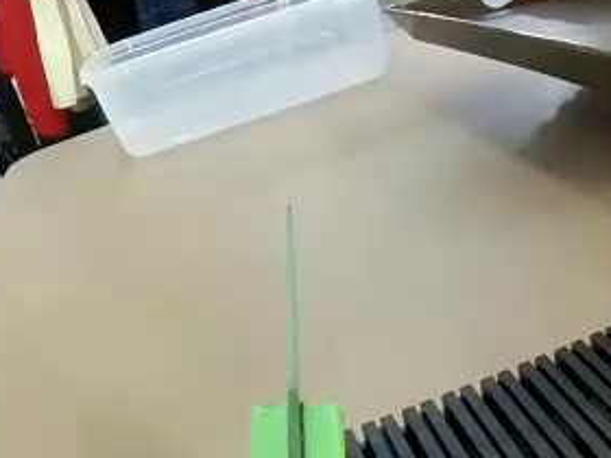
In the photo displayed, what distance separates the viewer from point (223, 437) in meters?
0.314

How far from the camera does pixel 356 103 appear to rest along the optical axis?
751 mm

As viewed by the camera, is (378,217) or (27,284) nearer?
(378,217)

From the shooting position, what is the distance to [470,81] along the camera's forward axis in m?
0.708

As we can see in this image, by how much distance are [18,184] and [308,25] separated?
37.2 cm

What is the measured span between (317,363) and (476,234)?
0.127 metres

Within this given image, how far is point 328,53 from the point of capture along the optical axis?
0.784m

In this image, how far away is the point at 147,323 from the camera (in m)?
0.436

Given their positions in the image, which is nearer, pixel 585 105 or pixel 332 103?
pixel 585 105

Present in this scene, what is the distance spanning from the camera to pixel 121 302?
1.567 feet

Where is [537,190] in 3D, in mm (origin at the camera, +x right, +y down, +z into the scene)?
(138, -23, 454)

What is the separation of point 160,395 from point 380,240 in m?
0.160

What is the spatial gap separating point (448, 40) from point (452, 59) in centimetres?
20.8

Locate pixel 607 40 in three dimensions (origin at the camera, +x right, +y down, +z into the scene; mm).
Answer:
(218, -136, 531)

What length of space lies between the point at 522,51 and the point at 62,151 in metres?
0.633

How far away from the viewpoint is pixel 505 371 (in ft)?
0.934

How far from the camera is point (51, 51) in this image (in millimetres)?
1927

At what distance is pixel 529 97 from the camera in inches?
24.50

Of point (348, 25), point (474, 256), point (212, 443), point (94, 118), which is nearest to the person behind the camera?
point (212, 443)

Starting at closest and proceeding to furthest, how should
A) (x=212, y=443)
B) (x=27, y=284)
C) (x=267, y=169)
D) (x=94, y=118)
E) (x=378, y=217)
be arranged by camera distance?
(x=212, y=443)
(x=378, y=217)
(x=27, y=284)
(x=267, y=169)
(x=94, y=118)

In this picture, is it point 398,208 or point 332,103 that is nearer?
point 398,208

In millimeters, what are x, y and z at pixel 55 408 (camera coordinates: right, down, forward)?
(-125, 90, 376)

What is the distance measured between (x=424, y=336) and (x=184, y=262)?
0.211 meters
